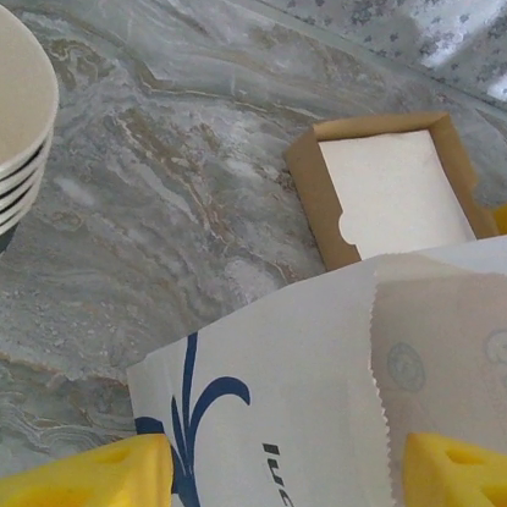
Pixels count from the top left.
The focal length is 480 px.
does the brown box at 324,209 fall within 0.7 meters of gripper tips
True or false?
true
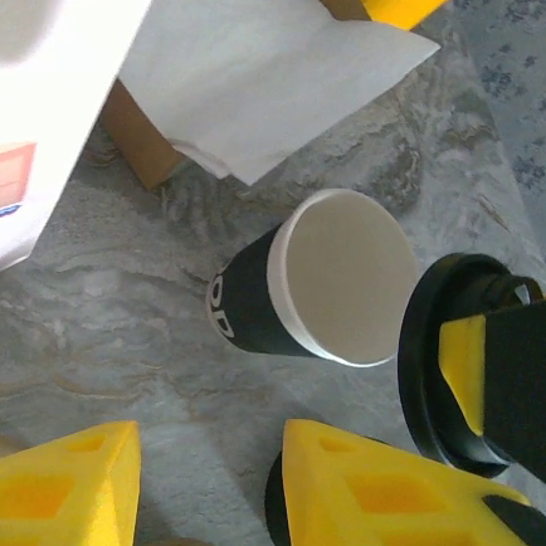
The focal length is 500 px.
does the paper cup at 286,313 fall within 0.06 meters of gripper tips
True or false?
false
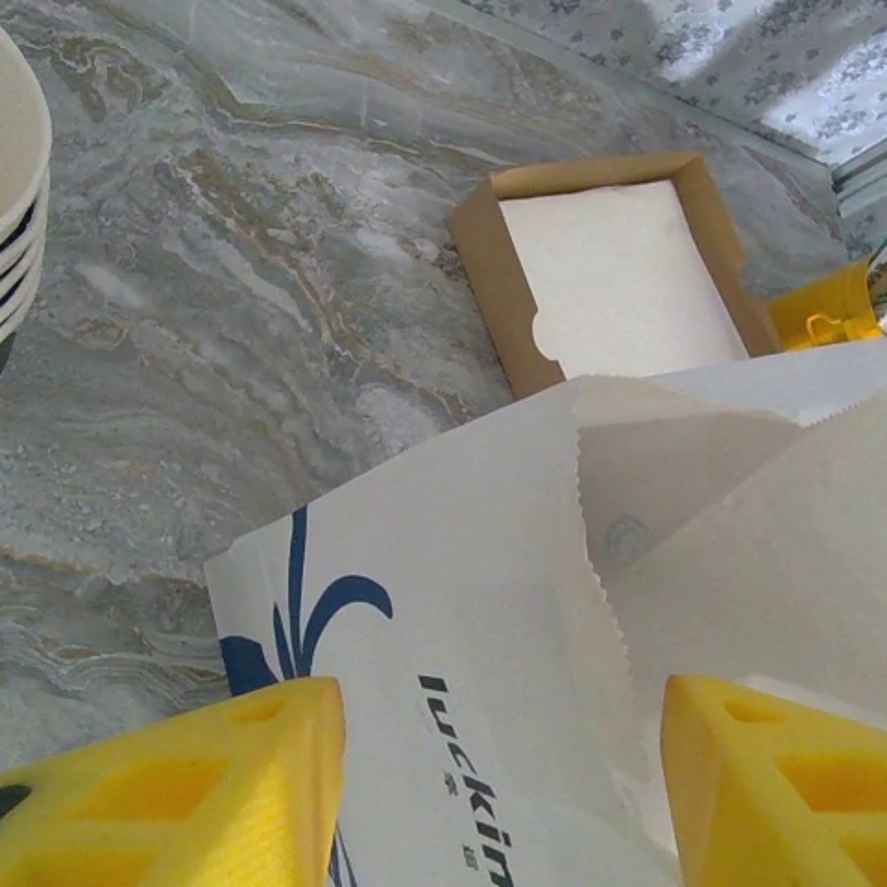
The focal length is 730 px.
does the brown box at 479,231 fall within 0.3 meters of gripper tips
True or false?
false
